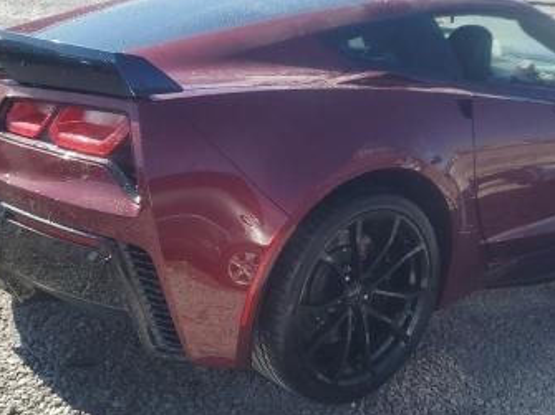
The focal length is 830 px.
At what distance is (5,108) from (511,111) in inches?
71.8

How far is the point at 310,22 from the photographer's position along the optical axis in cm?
293

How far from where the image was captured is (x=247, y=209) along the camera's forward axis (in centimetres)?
241

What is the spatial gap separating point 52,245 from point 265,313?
67 centimetres

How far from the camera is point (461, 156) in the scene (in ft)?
9.68

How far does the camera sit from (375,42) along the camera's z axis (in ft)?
9.87

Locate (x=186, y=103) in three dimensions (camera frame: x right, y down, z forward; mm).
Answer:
(-259, -299, 2375)

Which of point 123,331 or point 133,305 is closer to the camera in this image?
point 133,305

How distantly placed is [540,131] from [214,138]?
4.93 ft

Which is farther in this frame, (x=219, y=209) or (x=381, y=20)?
(x=381, y=20)

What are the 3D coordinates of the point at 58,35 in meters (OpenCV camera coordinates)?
(-0.81, -0.64, 3.09)

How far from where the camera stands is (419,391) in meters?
2.99

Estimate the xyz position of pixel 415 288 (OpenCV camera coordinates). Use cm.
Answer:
(50, 29, 296)

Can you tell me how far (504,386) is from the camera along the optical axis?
3.02 m

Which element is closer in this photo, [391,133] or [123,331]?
[391,133]

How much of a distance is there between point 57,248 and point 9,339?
0.87 meters

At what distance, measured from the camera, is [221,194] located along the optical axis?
93.9 inches

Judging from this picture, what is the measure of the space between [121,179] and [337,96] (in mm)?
750

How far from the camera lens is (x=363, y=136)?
8.69 ft

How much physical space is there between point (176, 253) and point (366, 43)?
3.67 ft

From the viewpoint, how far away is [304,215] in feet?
8.17
